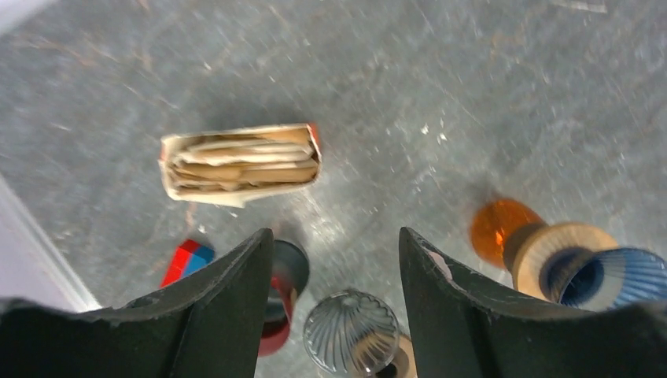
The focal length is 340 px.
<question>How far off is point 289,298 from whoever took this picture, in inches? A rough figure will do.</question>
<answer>14</answer>
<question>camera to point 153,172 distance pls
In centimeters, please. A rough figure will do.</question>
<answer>43</answer>
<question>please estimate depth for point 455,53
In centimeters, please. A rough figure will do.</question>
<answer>41</answer>
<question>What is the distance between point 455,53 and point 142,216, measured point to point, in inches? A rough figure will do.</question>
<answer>18</answer>
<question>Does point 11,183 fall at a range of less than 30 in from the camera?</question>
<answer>yes</answer>
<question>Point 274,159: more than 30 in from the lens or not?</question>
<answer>no</answer>
